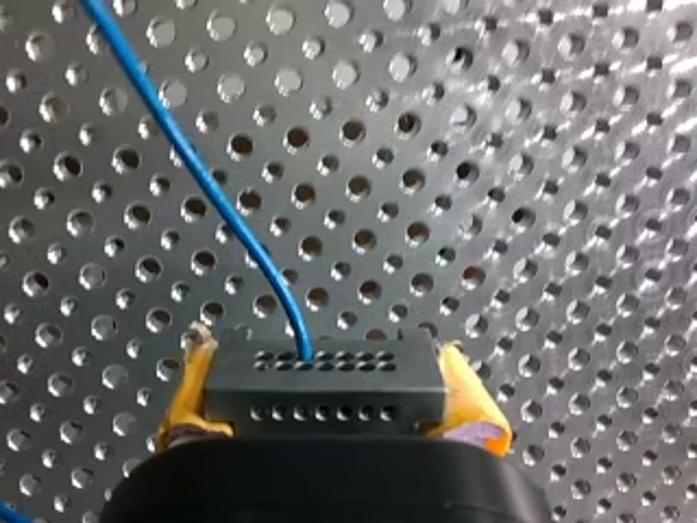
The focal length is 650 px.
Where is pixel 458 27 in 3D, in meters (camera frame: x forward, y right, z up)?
(0.231, 0.038, 0.081)

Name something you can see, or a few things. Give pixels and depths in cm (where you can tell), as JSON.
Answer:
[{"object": "black connector block", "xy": [323, 382], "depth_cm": 10.9}, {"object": "blue cable", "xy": [184, 147]}]

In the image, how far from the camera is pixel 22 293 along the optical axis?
0.23m

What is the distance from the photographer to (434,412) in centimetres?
11.0

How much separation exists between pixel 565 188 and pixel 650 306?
0.201ft

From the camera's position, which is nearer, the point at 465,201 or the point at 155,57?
the point at 155,57

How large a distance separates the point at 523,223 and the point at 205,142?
4.79 inches

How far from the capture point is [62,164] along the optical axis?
22.6 centimetres

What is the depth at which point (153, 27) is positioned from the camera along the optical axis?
0.22 metres

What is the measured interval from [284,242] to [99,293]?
70mm

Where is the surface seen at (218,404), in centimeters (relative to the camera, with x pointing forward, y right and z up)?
(10.7, -2.2, -2.4)

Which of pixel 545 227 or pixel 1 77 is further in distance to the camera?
pixel 545 227

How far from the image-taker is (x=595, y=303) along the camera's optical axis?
262mm

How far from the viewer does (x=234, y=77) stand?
8.86 inches

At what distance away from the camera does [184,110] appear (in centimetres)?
22.5

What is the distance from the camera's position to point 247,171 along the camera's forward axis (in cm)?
23.2

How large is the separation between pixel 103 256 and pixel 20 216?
0.03 meters
